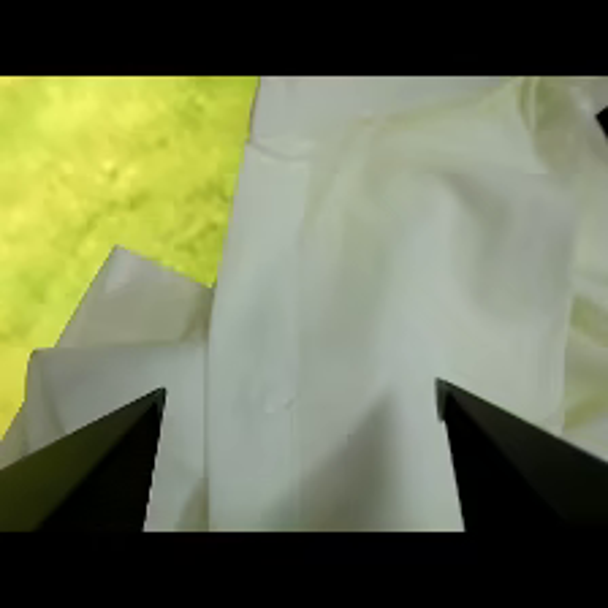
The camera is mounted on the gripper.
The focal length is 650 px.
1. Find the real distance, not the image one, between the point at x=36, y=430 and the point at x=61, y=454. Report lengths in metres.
My estimate is 0.128m.
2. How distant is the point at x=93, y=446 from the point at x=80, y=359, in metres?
Somewhere around 0.123m.
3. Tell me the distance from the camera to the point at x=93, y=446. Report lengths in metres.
0.092m or so.
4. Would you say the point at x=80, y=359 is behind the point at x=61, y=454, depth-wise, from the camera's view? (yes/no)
yes
